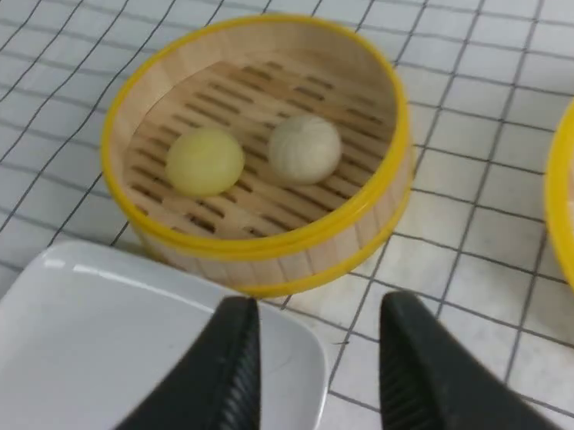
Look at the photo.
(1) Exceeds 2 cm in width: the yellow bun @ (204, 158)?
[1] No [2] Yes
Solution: 2
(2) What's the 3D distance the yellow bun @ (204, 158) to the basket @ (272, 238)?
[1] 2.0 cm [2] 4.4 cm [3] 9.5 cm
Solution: 3
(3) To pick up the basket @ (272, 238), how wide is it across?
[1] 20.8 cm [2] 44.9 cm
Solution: 1
